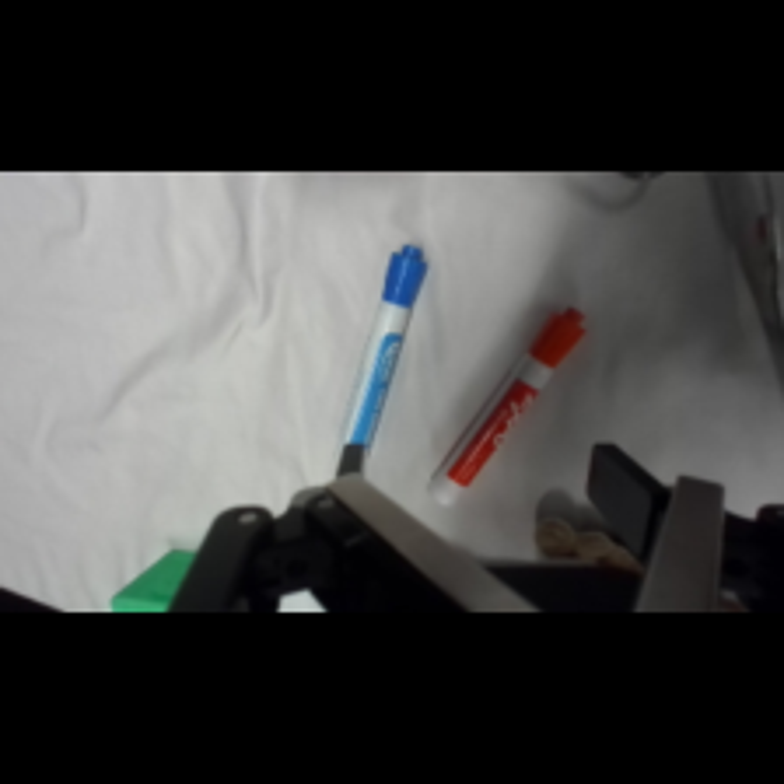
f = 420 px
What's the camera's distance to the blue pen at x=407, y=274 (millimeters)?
213mm
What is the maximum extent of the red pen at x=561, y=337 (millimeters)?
116mm
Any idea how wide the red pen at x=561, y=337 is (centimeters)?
1.5cm
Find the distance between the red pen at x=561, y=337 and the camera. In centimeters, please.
19.7cm
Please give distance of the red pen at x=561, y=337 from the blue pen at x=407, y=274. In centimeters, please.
8.0cm
